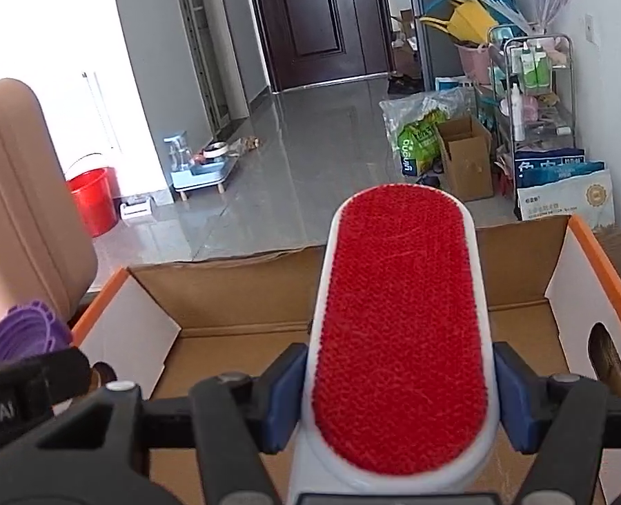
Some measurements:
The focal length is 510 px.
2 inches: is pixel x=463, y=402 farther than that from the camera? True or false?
True
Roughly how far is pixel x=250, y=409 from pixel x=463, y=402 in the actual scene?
Approx. 2.0 inches
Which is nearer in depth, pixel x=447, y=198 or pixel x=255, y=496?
Pixel x=255, y=496
